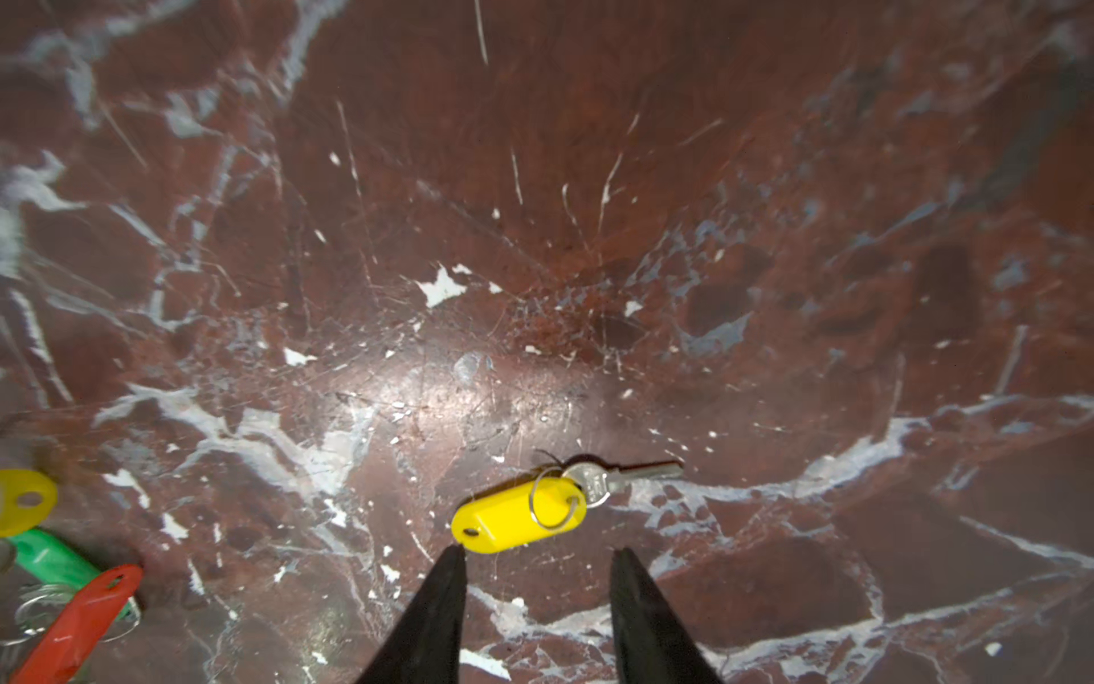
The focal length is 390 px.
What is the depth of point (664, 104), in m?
0.09
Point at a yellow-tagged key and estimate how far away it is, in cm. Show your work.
Position in the image: (496, 523)
Edges: (453, 534), (583, 495)
Size in pixels = sqrt((583 - 453)^2 + (534 - 495)^2) = 136 px
Physical size: about 4.8 cm
Distance = focal length * physical size / size in pixels = 390 * 4.8 / 136 = 13.8 cm
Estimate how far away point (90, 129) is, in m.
0.09
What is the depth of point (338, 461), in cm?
12.9
